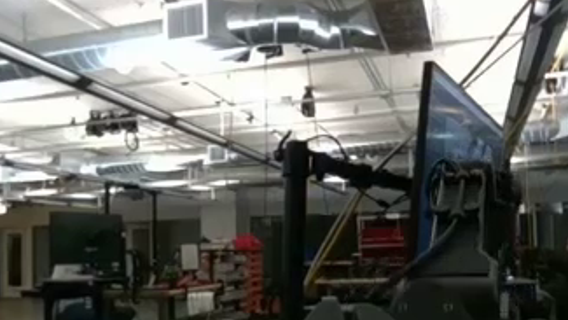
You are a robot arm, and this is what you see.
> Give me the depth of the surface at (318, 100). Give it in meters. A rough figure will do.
5.26 meters, roughly.
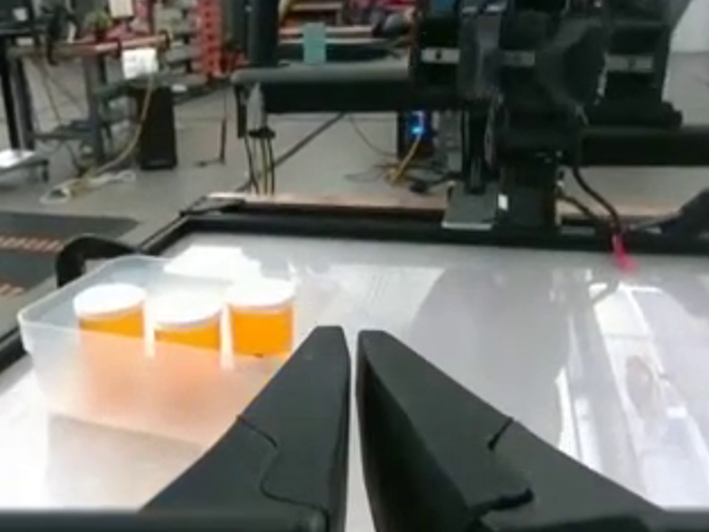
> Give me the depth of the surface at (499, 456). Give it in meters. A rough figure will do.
0.07 meters, roughly.
